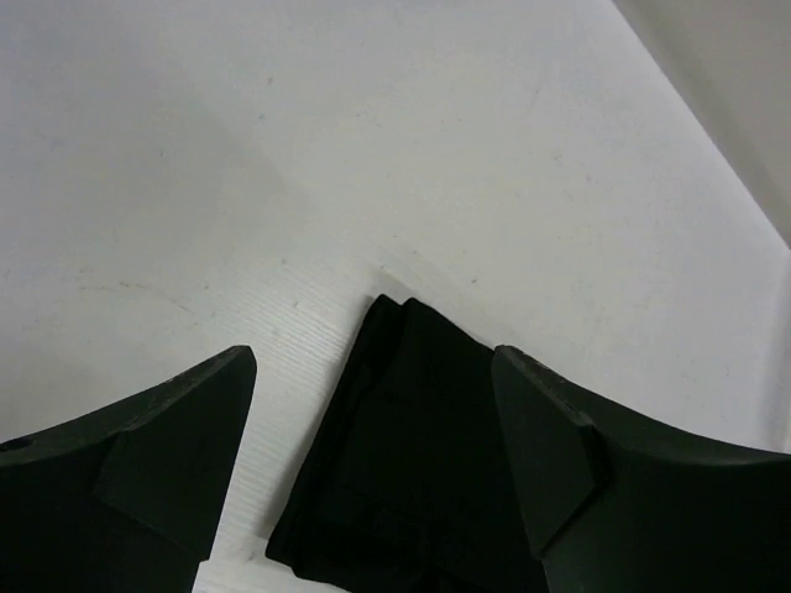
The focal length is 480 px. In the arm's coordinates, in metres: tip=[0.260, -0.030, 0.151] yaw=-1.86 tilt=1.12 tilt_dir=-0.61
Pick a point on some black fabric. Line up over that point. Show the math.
Black fabric: pixel (402, 503)
Where the gripper would land: (241, 365)
Gap right in the picture ≈ 0.105 m
Gap up in the picture ≈ -0.088 m
Picture right, in the arm's axes = (cos(yaw), sin(yaw)) = (cos(-1.86), sin(-1.86)) = (-0.285, -0.958)
Picture up, in the arm's axes = (-sin(yaw), cos(yaw)) = (0.958, -0.285)
Move = gap right · picture right + gap up · picture up = 0.105 · (-0.285, -0.958) + (-0.088) · (0.958, -0.285) = (-0.114, -0.076) m
Target = tip + move = (0.260, -0.030) + (-0.114, -0.076) = (0.146, -0.106) m
Length of the move = √((-0.114)² + (-0.076)²) = 0.137 m
Already lined up (within 0.02 m)? 0.137 ≥ 0.02, so no
